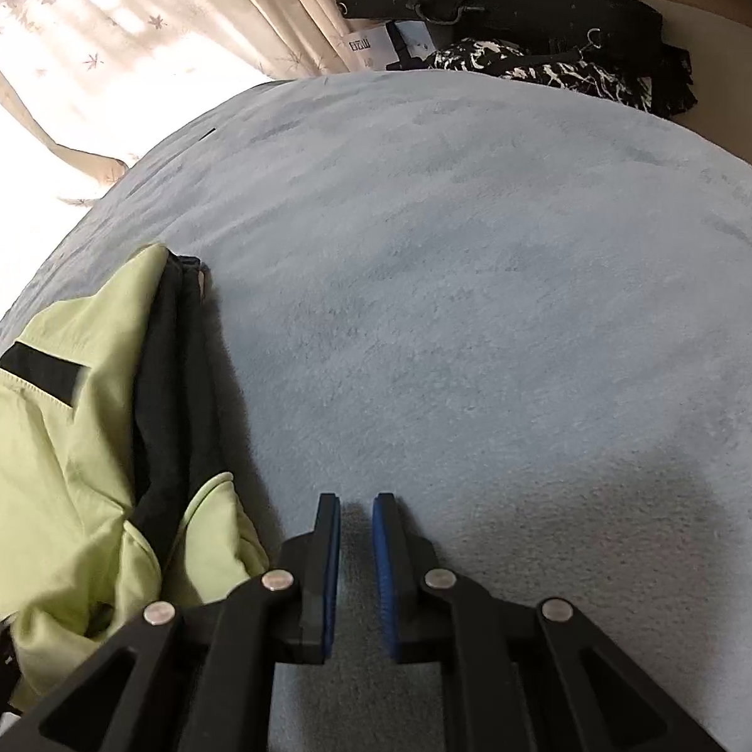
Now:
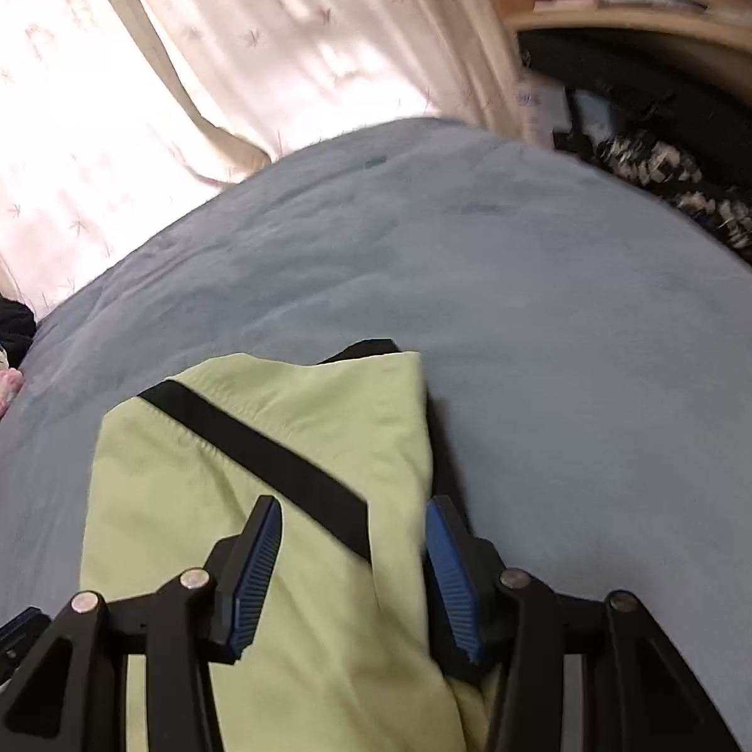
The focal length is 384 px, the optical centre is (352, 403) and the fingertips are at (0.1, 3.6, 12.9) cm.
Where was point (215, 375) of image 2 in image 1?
[39, 325]
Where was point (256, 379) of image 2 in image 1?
[65, 317]
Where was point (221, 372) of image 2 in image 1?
[43, 321]
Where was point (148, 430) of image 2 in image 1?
out of view
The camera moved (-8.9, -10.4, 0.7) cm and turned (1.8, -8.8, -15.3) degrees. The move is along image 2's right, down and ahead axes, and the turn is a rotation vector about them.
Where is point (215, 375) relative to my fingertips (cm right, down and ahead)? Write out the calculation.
Same point in image 1: (39, 325)
Lens distortion: too large to triangulate
Depth ≈ 26.3 cm
Right of the camera ≈ -9.8 cm
Down from the camera ≈ -2.0 cm
From the fingertips = (right, down, depth) - fingertips = (-9.8, -2.0, 26.3) - (0.1, 3.6, 12.9) = (-9.9, -5.6, 13.4) cm
Between the fingers? no
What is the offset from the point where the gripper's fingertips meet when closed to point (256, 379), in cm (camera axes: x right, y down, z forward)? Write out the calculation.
Same point in image 1: (65, 317)
Lens distortion: too large to triangulate
Depth ≈ 25.4 cm
Right of the camera ≈ -6.5 cm
Down from the camera ≈ -1.6 cm
From the fingertips = (right, down, depth) - fingertips = (-6.5, -1.6, 25.4) - (0.1, 3.6, 12.9) = (-6.6, -5.2, 12.5) cm
Between the fingers? no
